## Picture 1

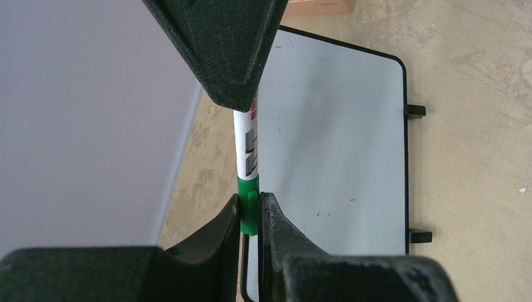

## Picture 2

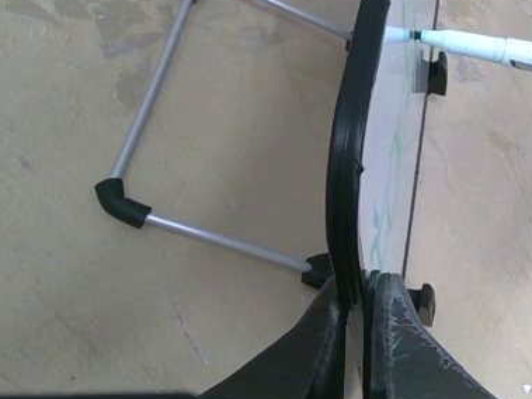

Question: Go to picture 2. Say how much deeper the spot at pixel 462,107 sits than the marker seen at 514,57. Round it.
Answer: 22 cm

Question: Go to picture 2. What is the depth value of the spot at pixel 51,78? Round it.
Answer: 30 cm

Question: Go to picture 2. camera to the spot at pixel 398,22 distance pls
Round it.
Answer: 14 cm

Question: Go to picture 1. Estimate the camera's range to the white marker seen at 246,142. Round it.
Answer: 12 cm

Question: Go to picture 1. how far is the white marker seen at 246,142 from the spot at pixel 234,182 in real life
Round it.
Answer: 44 cm

